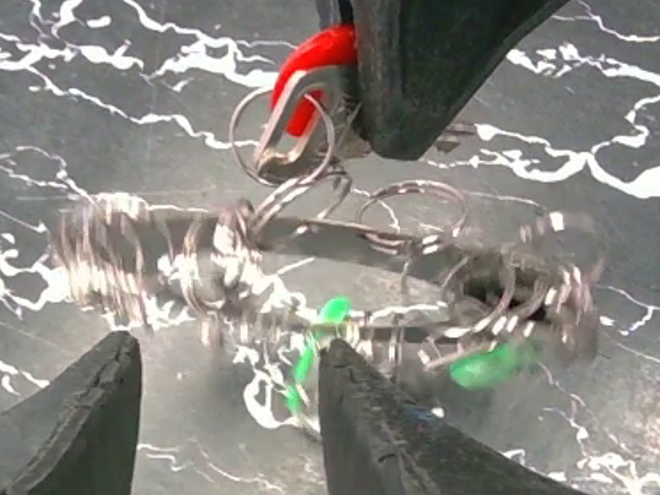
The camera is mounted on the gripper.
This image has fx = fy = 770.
what is distance of the spot at pixel <393, 121> to the camera around 13.1cm
farther from camera: the spot at pixel <613, 349> than the spot at pixel <347, 25>? yes
I'm wondering how far the spot at pixel <393, 121> is from the spot at pixel <68, 50>. around 29.4cm
Find how much deeper the spot at pixel <69, 99> is than the spot at pixel <374, 384> in this image. around 25.0cm
